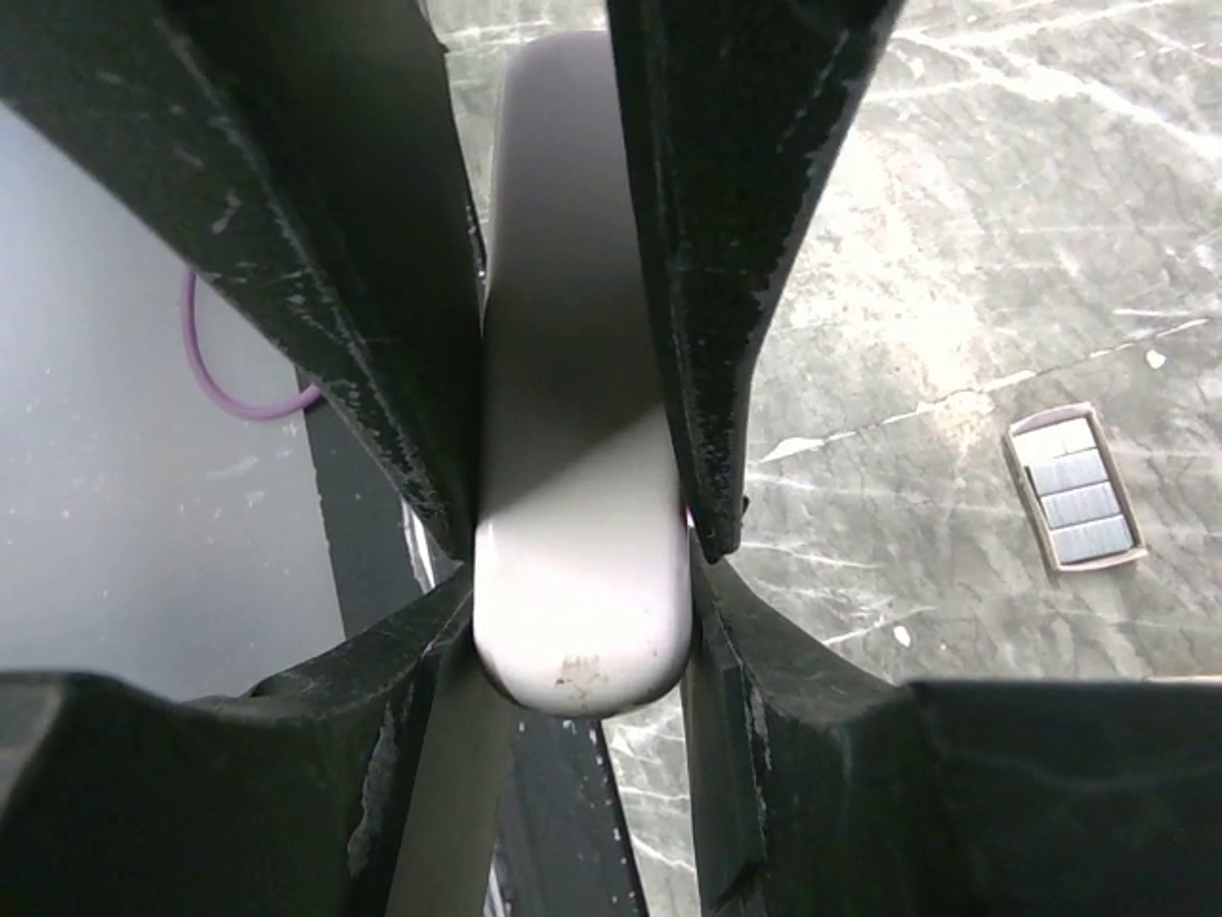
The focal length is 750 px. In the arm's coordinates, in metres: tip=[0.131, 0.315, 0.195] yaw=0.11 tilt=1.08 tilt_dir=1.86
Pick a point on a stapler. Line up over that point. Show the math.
Stapler: pixel (583, 480)
Going straight down, the gripper lands at: (597, 547)
Offset right in the image ≈ 0.019 m
Offset up in the image ≈ 0.006 m
Image right, in the arm's axes = (cos(yaw), sin(yaw)) = (cos(0.11), sin(0.11)) = (0.994, 0.110)
Image up, in the arm's axes = (-sin(yaw), cos(yaw)) = (-0.110, 0.994)
Move = offset right × image right + offset up × image up = 0.019 × (0.994, 0.110) + 0.006 × (-0.110, 0.994) = (0.018, 0.008) m
Goal = tip + move = (0.131, 0.315) + (0.018, 0.008) = (0.149, 0.323) m
Distance to move = √(0.018² + 0.008²) = 0.01970 m
Lined up to begin with (within 0.02 m)? 0.01970 < 0.02, so yes
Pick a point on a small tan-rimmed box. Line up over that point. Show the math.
Small tan-rimmed box: pixel (1030, 501)
Going straight down, the gripper lands at: (597, 547)
Offset right in the image ≈ 0.108 m
Offset up in the image ≈ 0.024 m
Image right, in the arm's axes = (cos(yaw), sin(yaw)) = (cos(0.11), sin(0.11)) = (0.994, 0.110)
Image up, in the arm's axes = (-sin(yaw), cos(yaw)) = (-0.110, 0.994)
Move = offset right × image right + offset up × image up = 0.108 × (0.994, 0.110) + 0.024 × (-0.110, 0.994) = (0.105, 0.036) m
Goal = tip + move = (0.131, 0.315) + (0.105, 0.036) = (0.236, 0.351) m
Distance to move = √(0.105² + 0.036²) = 0.111 m
Lined up to begin with (within 0.02 m)? 0.111 ≥ 0.02, so no
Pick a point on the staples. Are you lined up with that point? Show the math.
Staples: pixel (1074, 488)
Going straight down, the gripper lands at: (597, 547)
Offset right in the image ≈ 0.123 m
Offset up in the image ≈ 0.029 m
Image right, in the arm's axes = (cos(yaw), sin(yaw)) = (cos(0.11), sin(0.11)) = (0.994, 0.110)
Image up, in the arm's axes = (-sin(yaw), cos(yaw)) = (-0.110, 0.994)
Move = offset right × image right + offset up × image up = 0.123 × (0.994, 0.110) + 0.029 × (-0.110, 0.994) = (0.119, 0.042) m
Goal = tip + move = (0.131, 0.315) + (0.119, 0.042) = (0.250, 0.357) m
Distance to move = √(0.119² + 0.042²) = 0.126 m
Lined up (within 0.02 m)? 0.126 ≥ 0.02, so no
